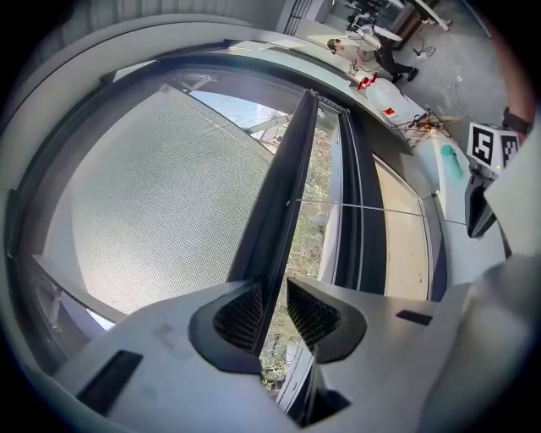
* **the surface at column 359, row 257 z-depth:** 135 mm
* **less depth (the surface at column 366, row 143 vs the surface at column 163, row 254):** the surface at column 366, row 143
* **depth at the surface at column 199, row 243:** 368 mm
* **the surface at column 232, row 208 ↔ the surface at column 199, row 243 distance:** 169 mm
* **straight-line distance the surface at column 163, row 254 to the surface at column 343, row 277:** 438 mm
